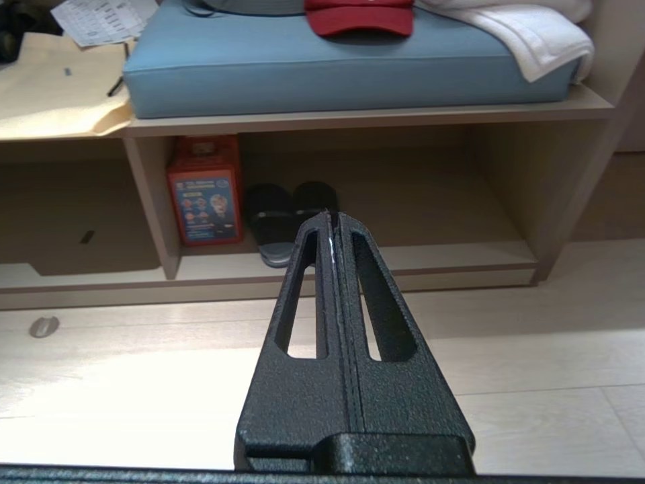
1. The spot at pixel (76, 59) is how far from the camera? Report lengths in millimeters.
about 873 millimeters
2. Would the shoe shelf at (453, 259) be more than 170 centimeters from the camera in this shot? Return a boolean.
false
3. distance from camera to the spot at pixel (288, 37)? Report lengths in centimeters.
about 70.1 centimeters
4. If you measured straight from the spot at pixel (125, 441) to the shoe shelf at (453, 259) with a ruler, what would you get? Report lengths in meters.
about 0.732 meters
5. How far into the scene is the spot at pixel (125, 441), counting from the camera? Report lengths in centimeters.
about 71.6 centimeters
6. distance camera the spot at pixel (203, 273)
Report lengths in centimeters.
about 91.9 centimeters
